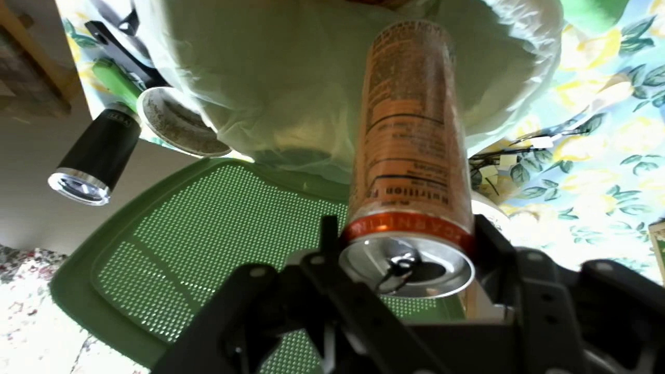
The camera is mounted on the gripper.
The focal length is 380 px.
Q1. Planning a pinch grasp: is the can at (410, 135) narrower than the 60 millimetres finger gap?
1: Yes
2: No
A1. 1: Yes

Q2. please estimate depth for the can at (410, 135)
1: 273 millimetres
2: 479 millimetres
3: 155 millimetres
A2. 3: 155 millimetres

